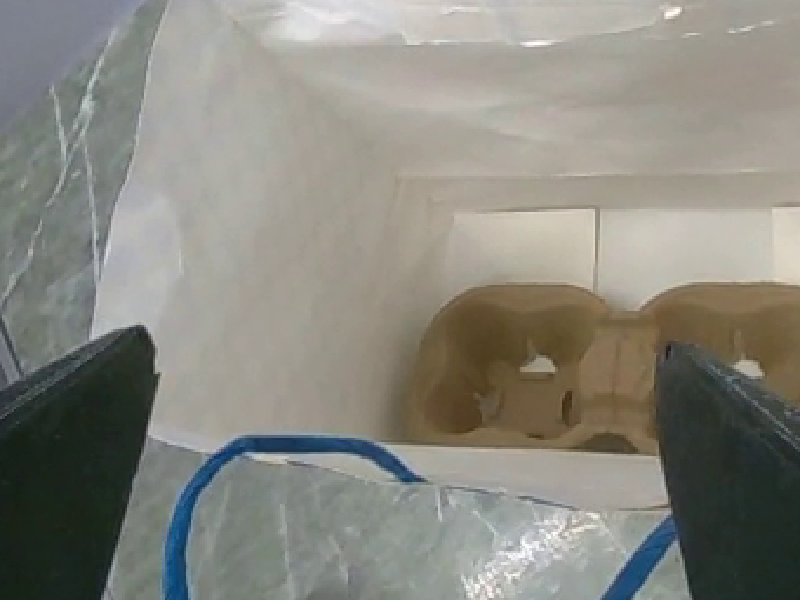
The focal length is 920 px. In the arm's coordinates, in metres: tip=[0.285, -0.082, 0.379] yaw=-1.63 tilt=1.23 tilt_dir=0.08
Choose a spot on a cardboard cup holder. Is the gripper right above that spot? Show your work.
Cardboard cup holder: at (525, 363)
Where the gripper would land: (679, 497)
Offset right in the picture: about -0.079 m
Offset up in the picture: about 0.073 m
Picture right, in the arm's axes = (cos(yaw), sin(yaw)) = (cos(-1.63), sin(-1.63)) = (-0.059, -0.998)
Picture up, in the arm's axes = (-sin(yaw), cos(yaw)) = (0.998, -0.059)
Move = offset right * picture right + offset up * picture up = -0.079 * (-0.059, -0.998) + 0.073 * (0.998, -0.059) = (0.078, 0.075) m
Goal = tip + move = (0.285, -0.082) + (0.078, 0.075) = (0.363, -0.007) m
Length of the move = sqrt(0.078^2 + 0.075^2) = 0.108 m
Lined up (within 0.02 m)? 0.108 >= 0.02, so no
